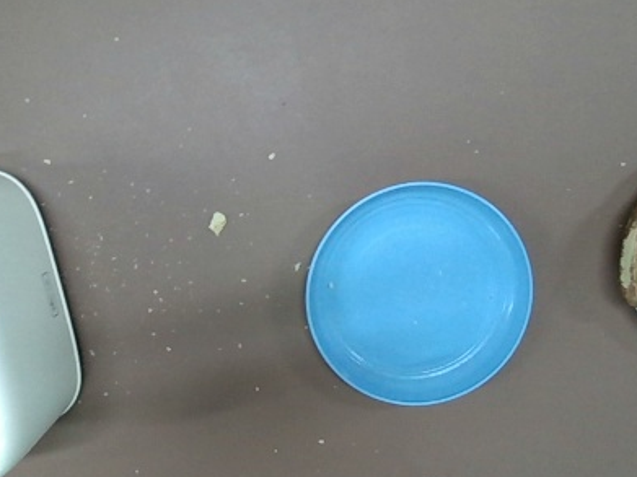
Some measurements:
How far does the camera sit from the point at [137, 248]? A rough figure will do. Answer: ~22 in
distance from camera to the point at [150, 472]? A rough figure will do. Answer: ~23 in
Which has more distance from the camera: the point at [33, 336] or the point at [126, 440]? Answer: the point at [126, 440]
